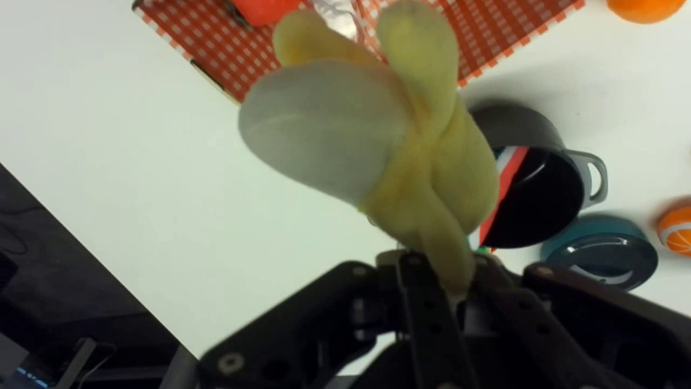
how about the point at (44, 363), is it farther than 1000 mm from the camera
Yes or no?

Yes

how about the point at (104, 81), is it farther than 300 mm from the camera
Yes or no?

Yes

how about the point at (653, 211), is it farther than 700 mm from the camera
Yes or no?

No

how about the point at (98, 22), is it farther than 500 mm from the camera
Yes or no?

No

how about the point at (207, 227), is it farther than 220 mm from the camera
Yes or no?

Yes

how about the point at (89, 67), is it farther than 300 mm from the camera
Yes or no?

Yes

